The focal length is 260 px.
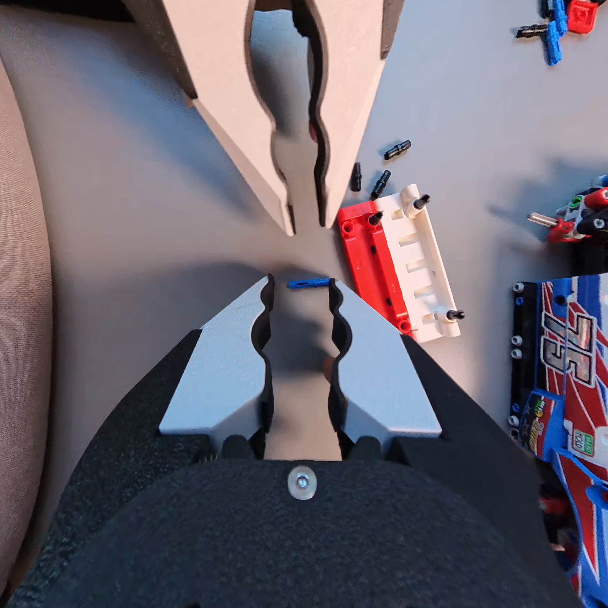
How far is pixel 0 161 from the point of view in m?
0.130

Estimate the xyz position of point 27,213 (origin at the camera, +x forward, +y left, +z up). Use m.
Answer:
(0.137, 0.148, 0.048)

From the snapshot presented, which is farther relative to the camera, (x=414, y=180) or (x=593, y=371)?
(x=414, y=180)

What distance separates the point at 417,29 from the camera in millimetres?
160

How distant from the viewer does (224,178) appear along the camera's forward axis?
155 mm

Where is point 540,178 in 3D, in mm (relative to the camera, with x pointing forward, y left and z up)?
(161, -149, 79)

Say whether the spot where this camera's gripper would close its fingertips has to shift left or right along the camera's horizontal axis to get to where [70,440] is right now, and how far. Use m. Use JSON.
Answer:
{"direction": "left", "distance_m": 0.137}

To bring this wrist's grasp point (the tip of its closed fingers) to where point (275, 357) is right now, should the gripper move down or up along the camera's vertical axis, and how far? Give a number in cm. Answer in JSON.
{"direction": "down", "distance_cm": 4.7}

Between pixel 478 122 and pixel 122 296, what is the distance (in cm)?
24.4

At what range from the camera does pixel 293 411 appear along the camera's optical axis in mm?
154

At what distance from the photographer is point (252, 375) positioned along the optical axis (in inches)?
3.02

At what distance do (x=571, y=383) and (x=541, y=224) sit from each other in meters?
0.088

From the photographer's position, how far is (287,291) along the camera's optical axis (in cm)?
15.5

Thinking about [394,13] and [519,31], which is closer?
[394,13]

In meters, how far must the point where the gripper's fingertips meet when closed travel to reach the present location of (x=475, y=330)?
0.110

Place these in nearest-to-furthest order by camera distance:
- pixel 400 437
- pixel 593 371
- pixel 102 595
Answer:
pixel 102 595
pixel 400 437
pixel 593 371

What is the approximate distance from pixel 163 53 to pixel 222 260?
9.2cm

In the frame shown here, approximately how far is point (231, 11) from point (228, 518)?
12.6 cm

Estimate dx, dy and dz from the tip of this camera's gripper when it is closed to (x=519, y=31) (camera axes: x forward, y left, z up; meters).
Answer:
(0.007, -0.134, 0.156)

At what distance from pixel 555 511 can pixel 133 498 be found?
0.675 feet

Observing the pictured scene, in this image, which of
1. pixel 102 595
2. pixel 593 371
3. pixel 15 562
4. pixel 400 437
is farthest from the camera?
pixel 15 562

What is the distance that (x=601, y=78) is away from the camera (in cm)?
16.3

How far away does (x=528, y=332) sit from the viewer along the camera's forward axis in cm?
15.1

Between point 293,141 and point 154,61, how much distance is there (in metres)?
0.097

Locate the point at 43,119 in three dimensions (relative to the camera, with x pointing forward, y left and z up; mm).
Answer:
(152, 155, 110)

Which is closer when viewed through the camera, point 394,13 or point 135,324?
point 394,13

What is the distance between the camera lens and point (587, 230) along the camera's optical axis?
0.137 meters
